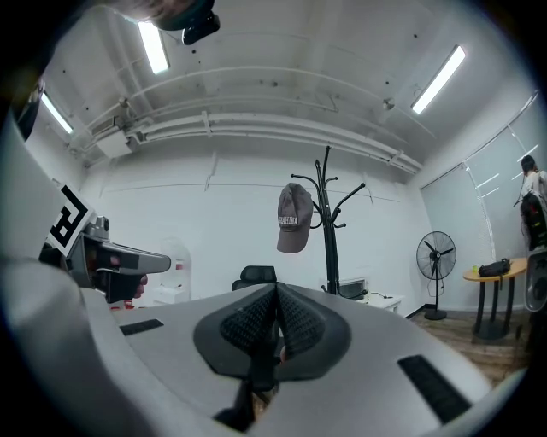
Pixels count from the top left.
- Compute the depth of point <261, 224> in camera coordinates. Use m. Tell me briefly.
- The distance between the lens and point <261, 224> is 1.540 m.
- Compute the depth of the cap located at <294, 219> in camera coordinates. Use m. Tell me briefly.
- The distance between the lens and the cap located at <294, 219> is 0.476 m.
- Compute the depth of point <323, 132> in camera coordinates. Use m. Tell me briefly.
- The distance between the lens and point <323, 132> is 1.566 m.
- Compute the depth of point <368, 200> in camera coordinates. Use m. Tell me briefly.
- The distance between the lens and point <368, 200> is 1.914 m.
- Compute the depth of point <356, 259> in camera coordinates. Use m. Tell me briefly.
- The distance between the lens and point <356, 259> is 1.548 m.
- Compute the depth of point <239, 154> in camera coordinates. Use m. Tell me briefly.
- The distance between the lens and point <239, 154> is 1.863 m.
